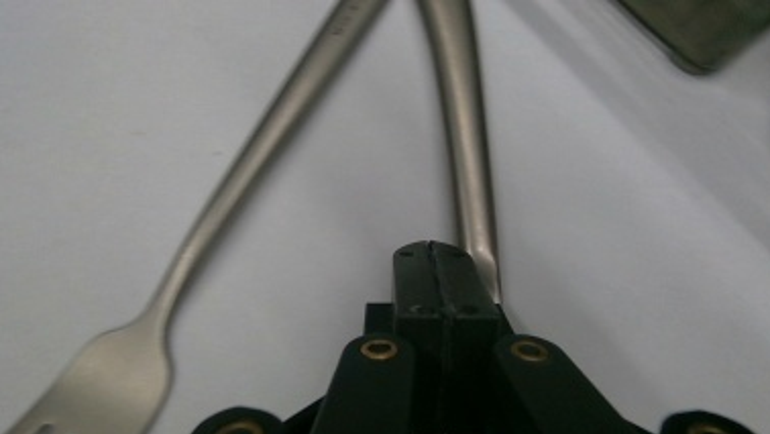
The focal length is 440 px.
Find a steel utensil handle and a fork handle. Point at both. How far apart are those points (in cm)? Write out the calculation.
Steel utensil handle: pixel (465, 153), depth ≈ 12.3 cm
Fork handle: pixel (349, 23), depth ≈ 13.1 cm
Difference across the image ≈ 5.2 cm
Depth difference = 13.1 − 12.3 = 0.8 cm
Distance = √(difference across the image² + depth difference²) = √(5.2² + 0.8²) = 5.3 cm
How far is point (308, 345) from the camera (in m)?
0.106
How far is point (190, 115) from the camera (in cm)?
12.2
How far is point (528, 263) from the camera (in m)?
0.115
